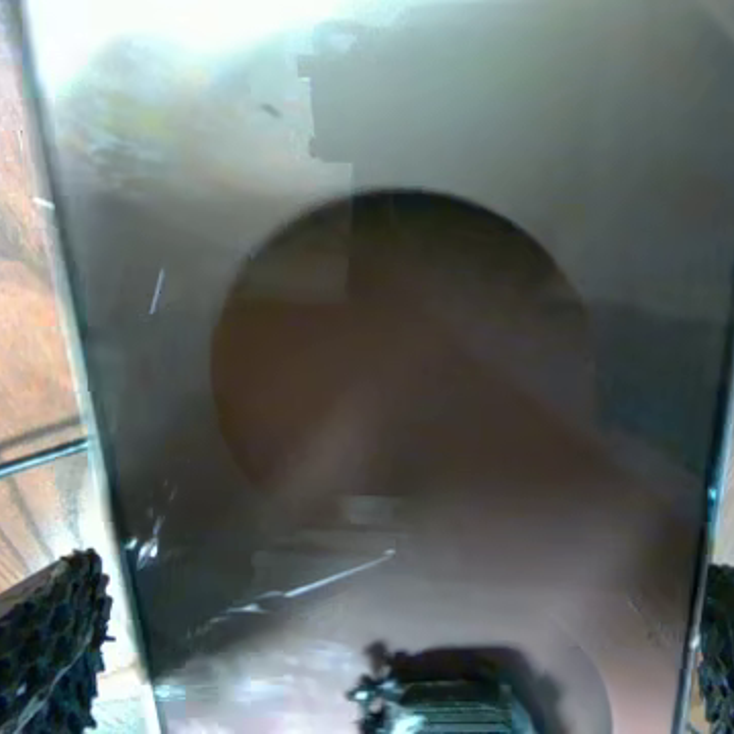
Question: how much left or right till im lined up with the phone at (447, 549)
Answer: Right 0.2 inches.

